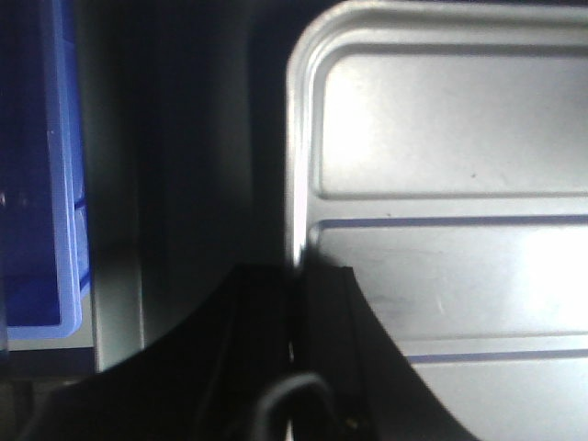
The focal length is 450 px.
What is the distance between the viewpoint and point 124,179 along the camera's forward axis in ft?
0.407

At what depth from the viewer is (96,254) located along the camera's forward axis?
0.126 m

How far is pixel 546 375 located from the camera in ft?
0.450

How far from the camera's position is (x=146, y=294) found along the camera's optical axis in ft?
0.434

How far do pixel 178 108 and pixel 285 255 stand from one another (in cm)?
4.8

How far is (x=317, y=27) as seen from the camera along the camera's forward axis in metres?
0.103

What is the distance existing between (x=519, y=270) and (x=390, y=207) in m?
0.042

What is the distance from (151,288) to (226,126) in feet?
0.170

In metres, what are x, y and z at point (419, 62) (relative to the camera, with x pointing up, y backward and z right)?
(0.034, -0.114, 0.034)

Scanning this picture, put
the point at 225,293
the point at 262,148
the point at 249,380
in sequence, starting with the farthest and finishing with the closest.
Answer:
1. the point at 262,148
2. the point at 225,293
3. the point at 249,380

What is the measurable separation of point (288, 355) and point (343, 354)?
11 mm

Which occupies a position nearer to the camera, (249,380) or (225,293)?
(249,380)

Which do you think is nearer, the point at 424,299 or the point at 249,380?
the point at 249,380

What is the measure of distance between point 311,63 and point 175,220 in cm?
5.7

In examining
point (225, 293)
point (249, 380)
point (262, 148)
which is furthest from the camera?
point (262, 148)

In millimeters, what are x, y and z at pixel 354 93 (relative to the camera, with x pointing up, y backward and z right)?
(27, -115, 18)

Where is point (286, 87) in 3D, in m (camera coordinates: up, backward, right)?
(0.027, -0.109, 0.001)

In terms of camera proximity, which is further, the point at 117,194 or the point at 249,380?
the point at 117,194

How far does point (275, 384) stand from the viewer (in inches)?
2.99

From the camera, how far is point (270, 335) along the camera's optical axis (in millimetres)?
88

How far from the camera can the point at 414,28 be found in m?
0.111

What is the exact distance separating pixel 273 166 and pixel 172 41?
0.136 ft

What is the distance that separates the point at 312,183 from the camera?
0.119 meters
